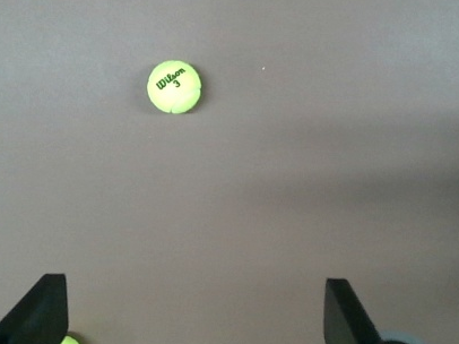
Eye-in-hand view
The true width of the ball located at (x=173, y=82) is 6.7 centimetres.
The distance between the lens and the ball located at (x=173, y=82) is 54.5 centimetres.
